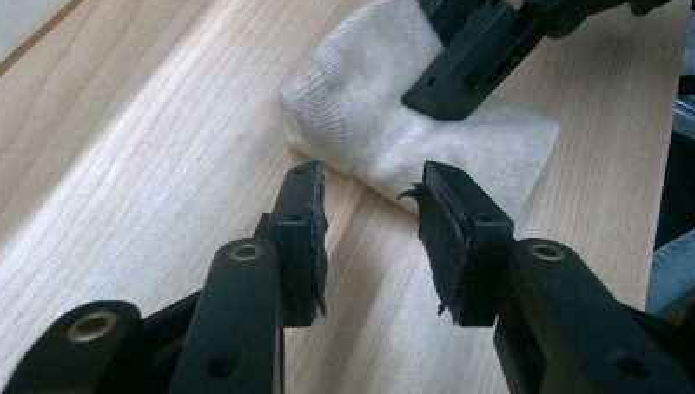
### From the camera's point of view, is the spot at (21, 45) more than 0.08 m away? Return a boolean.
True

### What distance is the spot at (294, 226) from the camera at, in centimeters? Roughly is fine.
The camera sees the spot at (294, 226) at a depth of 7 cm.

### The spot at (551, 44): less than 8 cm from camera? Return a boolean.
False

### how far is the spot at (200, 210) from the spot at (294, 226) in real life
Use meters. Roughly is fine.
The segment joining the spot at (294, 226) and the spot at (200, 210) has a length of 0.07 m.

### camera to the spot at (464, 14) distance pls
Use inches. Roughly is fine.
The camera is separated from the spot at (464, 14) by 5 in.

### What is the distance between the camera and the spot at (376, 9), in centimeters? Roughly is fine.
The spot at (376, 9) sits 12 cm from the camera.

